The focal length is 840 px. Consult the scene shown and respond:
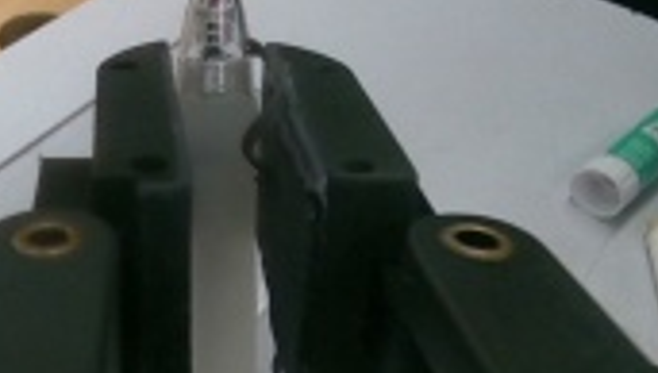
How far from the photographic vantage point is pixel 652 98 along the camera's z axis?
497 millimetres

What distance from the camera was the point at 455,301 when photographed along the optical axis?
0.074 meters

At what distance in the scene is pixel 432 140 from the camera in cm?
43.7

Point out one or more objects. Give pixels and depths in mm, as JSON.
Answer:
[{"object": "pen", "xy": [217, 217], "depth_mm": 100}]

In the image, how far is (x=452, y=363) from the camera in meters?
0.072

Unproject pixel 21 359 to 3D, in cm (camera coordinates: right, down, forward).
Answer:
(-2.3, 1.3, 6.1)

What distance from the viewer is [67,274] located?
0.233 feet

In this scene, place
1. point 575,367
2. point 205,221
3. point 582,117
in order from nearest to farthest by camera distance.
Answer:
point 575,367
point 205,221
point 582,117

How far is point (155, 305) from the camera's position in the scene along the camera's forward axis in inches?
3.26

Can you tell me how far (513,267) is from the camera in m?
0.080

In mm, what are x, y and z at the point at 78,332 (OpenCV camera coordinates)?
(-20, 12, 65)

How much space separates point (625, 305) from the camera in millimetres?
384

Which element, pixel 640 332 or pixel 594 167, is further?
pixel 594 167

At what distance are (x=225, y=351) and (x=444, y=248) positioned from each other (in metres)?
0.034

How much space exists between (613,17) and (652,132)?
0.144 metres

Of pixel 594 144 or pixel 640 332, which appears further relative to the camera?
pixel 594 144

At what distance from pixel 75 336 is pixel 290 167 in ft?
0.114

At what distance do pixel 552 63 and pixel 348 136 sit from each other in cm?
43.4
